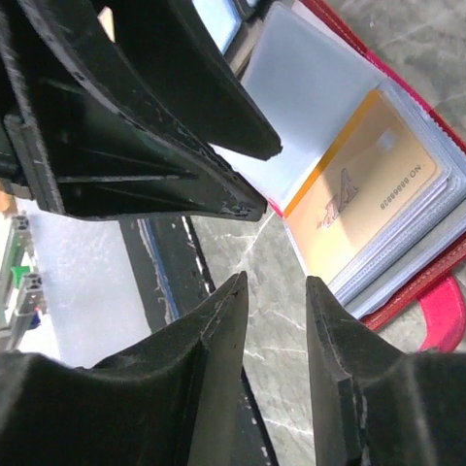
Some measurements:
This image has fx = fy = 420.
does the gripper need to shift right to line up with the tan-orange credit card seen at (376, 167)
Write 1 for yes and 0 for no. 1
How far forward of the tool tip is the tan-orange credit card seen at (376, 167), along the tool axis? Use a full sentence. The fingertips would draw level with the tan-orange credit card seen at (376, 167) after a forward move of 5.9 cm.
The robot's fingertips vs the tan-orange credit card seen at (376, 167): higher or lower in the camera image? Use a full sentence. In the camera image, the robot's fingertips appear lower than the tan-orange credit card seen at (376, 167).
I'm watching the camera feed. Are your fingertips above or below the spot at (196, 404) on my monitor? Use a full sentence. In the camera image, the fingertips are above the spot at (196, 404).
